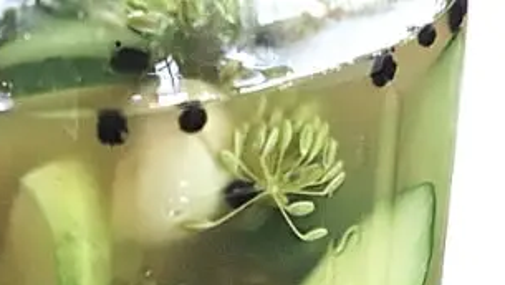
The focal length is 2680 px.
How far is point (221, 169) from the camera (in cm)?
35.1
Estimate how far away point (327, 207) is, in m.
0.361
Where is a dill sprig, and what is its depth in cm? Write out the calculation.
Pixel: (283, 166)
Endpoints: (189, 224), (336, 151)
Apparent size = √((336 − 189)² + (224 − 151)²) = 164 px
Physical size ≈ 2.2 cm
Distance from the camera = focal length × physical size ÷ apparent size = 2680 × 2.2 ÷ 164 = 36.0 cm
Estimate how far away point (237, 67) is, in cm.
35.4
